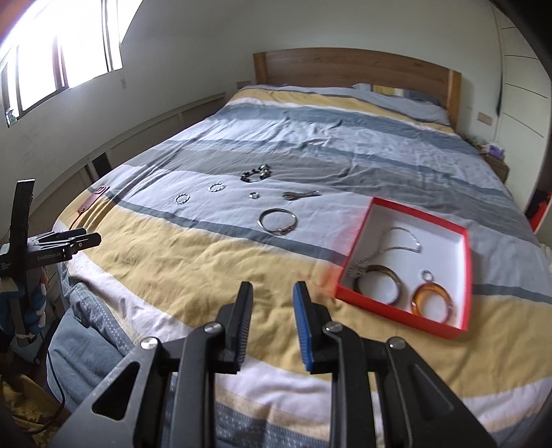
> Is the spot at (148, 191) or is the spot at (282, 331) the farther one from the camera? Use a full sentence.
Measured from the camera, the farther of the spot at (148, 191) and the spot at (282, 331) is the spot at (148, 191).
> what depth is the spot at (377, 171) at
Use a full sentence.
Judging by eye, the spot at (377, 171) is 517mm from the camera.
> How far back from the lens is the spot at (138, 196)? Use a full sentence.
Judging by eye, the spot at (138, 196) is 534mm from the camera.
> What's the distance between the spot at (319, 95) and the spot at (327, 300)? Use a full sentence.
The actual distance between the spot at (319, 95) and the spot at (327, 300) is close to 1455mm.
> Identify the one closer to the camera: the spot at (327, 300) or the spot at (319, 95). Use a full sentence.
In this photo, of the spot at (327, 300) and the spot at (319, 95), the one closer to the camera is the spot at (327, 300).
